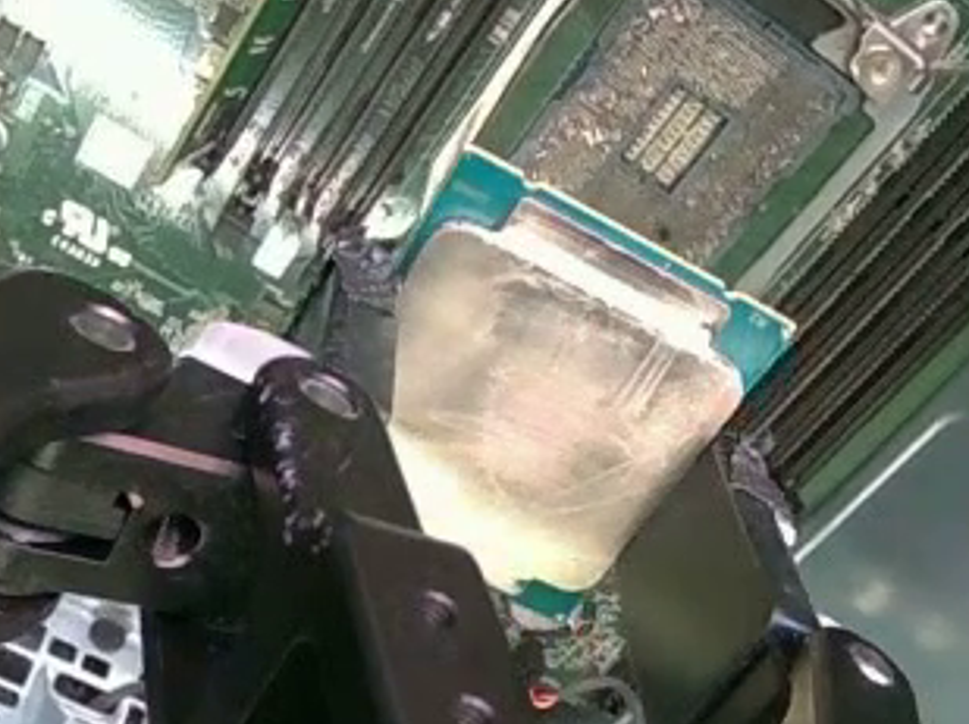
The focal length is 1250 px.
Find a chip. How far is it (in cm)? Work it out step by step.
Pixel: (559, 383)
Endpoints: (397, 310), (679, 473)
Span in pixels = sqrt((679 - 397)**2 + (473 - 310)**2) = 326 px
Real span ~ 4.0 cm
Distance = focal length * real span / span in pixels = 1250 * 4.0 / 326 = 15.3 cm
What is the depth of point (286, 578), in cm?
9.6
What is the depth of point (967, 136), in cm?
25.2
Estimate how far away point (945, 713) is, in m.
0.245
